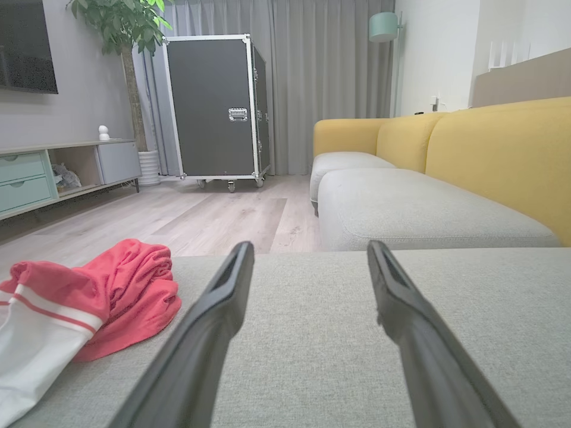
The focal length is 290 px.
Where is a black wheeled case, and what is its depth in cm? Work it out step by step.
Pixel: (216, 107)
Opposite edges: (213, 35), (220, 180)
Apparent size = √((220 − 213)² + (180 − 35)²) = 145 px
Physical size ≈ 118.1 cm
Distance from the camera = focal length × physical size / apparent size = 290 × 118.1 / 145 = 236.2 cm
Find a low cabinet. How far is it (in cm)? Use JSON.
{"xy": [11, 178], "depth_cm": 155.2}
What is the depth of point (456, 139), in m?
1.35
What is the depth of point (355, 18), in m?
3.28
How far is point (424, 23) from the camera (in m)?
2.44
